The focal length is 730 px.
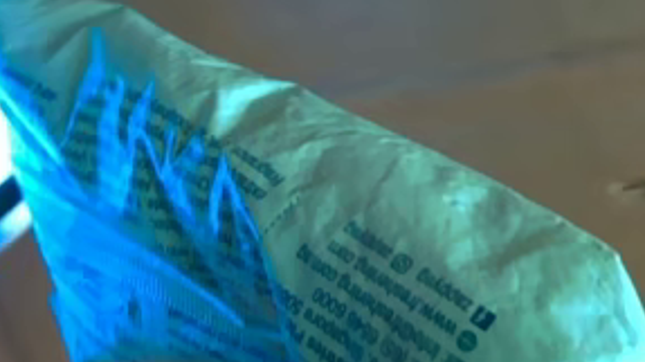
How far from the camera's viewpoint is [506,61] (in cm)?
19.0

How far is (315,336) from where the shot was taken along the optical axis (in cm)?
7.6

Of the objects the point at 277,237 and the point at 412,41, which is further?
the point at 412,41

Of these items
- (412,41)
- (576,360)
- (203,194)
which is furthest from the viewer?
(412,41)

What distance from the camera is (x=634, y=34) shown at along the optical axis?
0.583 feet

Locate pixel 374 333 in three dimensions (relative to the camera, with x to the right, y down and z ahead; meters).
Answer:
(0.005, 0.015, 0.073)

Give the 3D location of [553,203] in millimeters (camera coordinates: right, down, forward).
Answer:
(67, 7, 205)

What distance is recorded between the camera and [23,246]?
0.843 feet

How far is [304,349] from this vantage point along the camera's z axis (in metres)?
0.08

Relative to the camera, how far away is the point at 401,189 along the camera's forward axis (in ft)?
0.26

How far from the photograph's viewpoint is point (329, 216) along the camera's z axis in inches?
3.11

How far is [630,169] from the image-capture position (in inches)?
7.66

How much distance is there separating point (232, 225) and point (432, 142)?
12.6 centimetres

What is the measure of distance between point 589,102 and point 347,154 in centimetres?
12.8

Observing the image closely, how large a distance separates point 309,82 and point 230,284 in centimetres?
12.3

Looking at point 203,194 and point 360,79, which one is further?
point 360,79

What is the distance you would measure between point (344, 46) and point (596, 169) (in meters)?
0.08

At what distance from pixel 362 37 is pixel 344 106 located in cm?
2.1

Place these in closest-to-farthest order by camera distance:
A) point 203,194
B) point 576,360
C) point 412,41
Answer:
point 576,360 → point 203,194 → point 412,41

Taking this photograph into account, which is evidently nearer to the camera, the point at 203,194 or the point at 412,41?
the point at 203,194

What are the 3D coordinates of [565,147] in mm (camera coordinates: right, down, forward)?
(68, -9, 197)

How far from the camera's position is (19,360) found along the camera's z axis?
27.3 cm

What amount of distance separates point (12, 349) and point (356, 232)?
230mm
